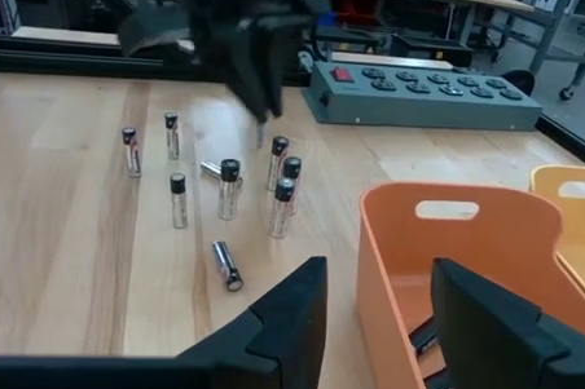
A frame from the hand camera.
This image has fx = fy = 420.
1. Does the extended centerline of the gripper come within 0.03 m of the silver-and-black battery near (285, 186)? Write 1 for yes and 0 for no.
0
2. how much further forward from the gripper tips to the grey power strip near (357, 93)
41.8 cm
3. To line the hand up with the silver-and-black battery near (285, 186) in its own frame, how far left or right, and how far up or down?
left: 5.1 cm; down: 4.2 cm
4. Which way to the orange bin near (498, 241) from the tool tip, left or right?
right
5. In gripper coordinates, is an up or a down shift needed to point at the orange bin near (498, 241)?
down
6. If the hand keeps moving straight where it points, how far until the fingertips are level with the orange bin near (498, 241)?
17.2 cm
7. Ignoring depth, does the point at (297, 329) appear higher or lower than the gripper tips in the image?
lower
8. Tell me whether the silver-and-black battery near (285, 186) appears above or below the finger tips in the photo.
above
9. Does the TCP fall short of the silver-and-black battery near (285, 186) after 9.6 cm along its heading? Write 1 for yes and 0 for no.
1
